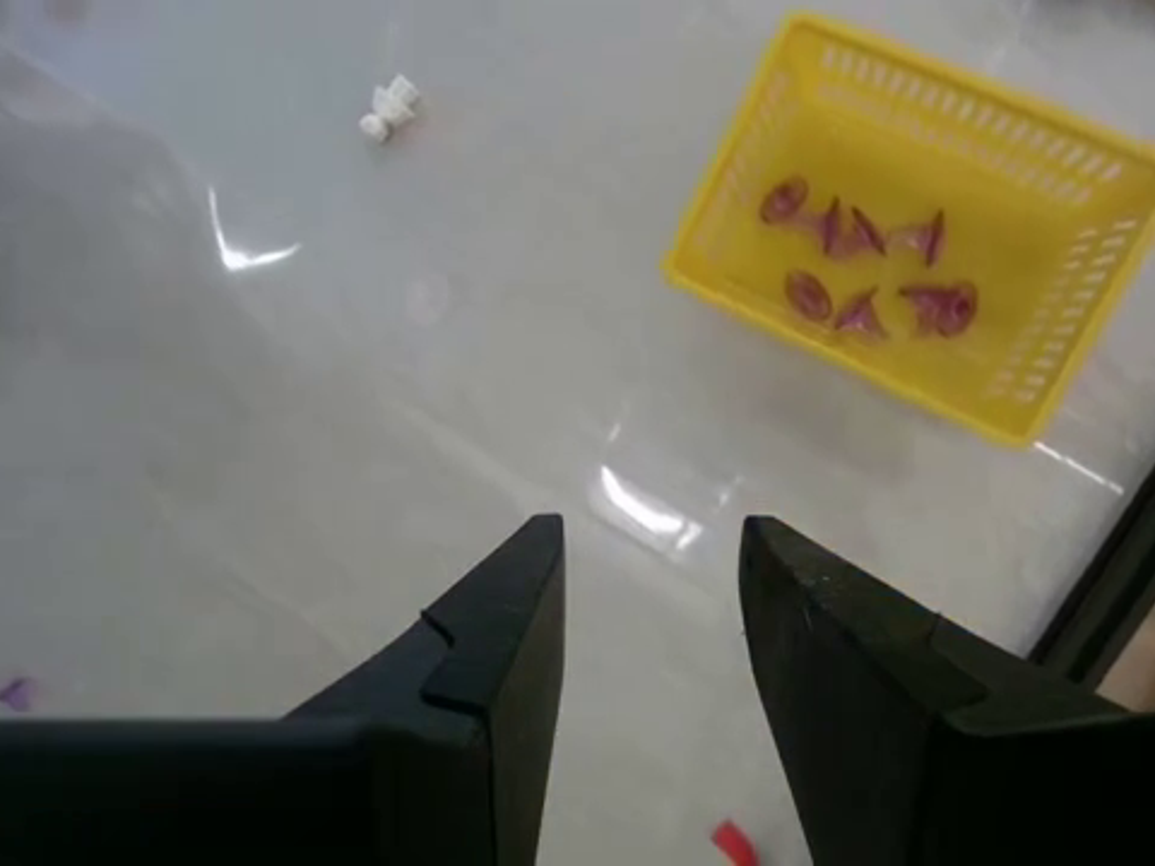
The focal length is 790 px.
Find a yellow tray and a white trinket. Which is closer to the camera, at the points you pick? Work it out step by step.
Yellow tray: at (917, 229), depth ≈ 33.4 cm
White trinket: at (391, 107), depth ≈ 38.6 cm
Depths: 33.4 < 38.6
Closer: yellow tray
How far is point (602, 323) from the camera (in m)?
0.375
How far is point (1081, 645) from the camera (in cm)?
32.1
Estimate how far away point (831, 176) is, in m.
0.342
